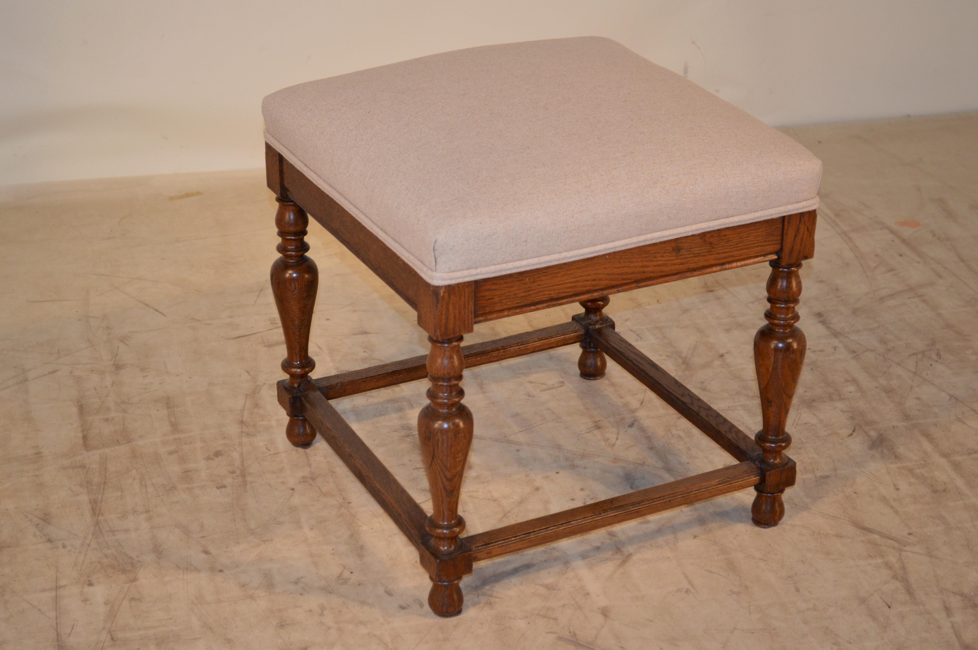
(1) From where this photo was taken, how far away is the turned wooden leg @ column 445, row 461?
Solution: Roughly 1.91 meters.
(2) Where along the depth axis is the beige linen seat cushion, counting from the camera?
Solution: Roughly 1.89 meters.
(3) I'd like the distance from the camera to the oak stool.
Solution: Roughly 1.82 meters.
